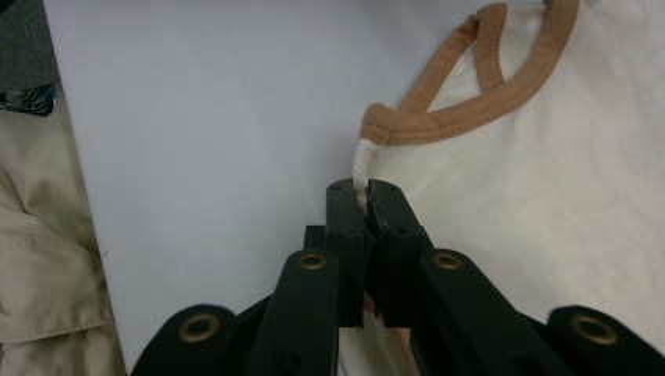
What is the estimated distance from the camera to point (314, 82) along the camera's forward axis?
146mm

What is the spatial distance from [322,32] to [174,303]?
0.128 metres

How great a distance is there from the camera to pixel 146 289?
112 mm

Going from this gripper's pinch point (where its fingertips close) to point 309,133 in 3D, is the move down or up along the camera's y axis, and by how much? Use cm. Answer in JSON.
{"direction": "up", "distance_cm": 3.0}

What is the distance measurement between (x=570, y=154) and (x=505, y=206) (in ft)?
0.134

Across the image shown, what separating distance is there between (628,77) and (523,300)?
0.415 ft

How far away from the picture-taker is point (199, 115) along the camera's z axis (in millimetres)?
136

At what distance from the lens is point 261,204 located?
12.5cm

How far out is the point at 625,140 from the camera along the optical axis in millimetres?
148

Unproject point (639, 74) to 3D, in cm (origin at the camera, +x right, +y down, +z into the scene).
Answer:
(14.7, -5.5, 16.2)

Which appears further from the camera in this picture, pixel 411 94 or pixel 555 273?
pixel 411 94

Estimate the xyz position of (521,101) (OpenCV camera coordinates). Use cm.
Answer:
(8.3, -3.8, 14.8)

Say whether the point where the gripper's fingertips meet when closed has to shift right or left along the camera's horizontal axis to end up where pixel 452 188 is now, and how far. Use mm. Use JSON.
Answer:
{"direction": "right", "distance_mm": 39}

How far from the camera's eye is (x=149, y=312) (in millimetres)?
110

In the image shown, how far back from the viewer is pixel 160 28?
0.150m

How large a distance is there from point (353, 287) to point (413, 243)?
1.7 centimetres

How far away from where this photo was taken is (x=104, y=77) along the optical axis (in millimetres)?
139

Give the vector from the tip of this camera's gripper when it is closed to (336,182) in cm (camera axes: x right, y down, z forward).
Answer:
(-0.7, -1.0, 0.6)

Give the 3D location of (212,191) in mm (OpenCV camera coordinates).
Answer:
(-44, 1, 126)

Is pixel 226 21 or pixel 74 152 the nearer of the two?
pixel 226 21

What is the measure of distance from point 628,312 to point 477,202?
0.210 ft

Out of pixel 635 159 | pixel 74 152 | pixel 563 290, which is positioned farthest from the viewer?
pixel 74 152

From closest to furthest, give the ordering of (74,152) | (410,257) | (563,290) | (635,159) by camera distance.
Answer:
(410,257) < (563,290) < (635,159) < (74,152)

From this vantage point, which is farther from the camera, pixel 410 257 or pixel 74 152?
pixel 74 152

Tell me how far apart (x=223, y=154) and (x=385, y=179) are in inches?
2.45

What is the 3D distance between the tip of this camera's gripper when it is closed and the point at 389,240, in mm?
36

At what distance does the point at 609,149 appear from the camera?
0.476 ft
